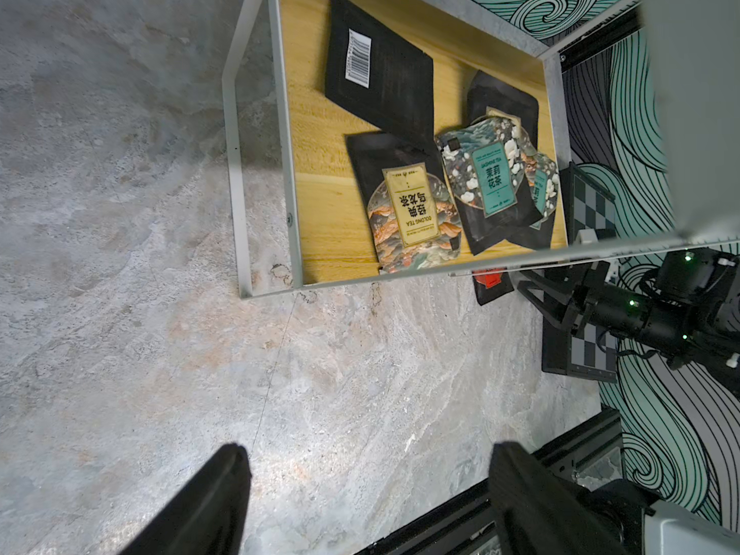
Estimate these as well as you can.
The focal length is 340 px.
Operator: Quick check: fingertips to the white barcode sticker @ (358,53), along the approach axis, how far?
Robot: The gripper's remaining advance to be level with the white barcode sticker @ (358,53) is 19.0 centimeters.
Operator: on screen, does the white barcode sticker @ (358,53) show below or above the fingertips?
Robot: In the picture, the white barcode sticker @ (358,53) is above the fingertips.
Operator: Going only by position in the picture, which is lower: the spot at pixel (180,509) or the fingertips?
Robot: The spot at pixel (180,509) is lower in the picture.
